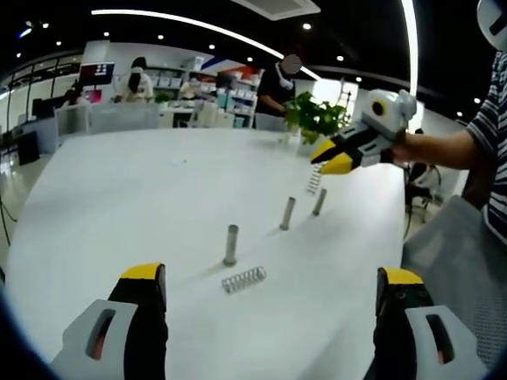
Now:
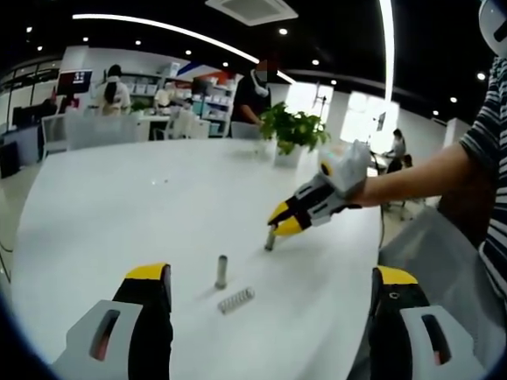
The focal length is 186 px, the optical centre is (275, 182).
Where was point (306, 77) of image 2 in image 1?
[331, 74]
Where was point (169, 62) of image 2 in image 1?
[193, 56]
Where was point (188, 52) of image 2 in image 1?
[212, 46]
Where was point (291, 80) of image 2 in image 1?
[316, 77]
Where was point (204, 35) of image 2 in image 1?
[227, 30]
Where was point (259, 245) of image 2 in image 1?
[274, 226]
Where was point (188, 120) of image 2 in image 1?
[212, 112]
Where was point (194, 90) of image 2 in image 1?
[219, 84]
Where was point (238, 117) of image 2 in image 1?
[262, 109]
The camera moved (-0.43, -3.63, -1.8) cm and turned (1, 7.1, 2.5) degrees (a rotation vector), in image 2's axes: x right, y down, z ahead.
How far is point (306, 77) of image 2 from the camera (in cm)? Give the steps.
Same point in image 1: (331, 74)
Lens distortion: too large to triangulate
Depth ≈ 483.0 cm
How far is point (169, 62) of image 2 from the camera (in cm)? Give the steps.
Same point in image 1: (193, 56)
Lens distortion: too large to triangulate
Depth ≈ 368.9 cm
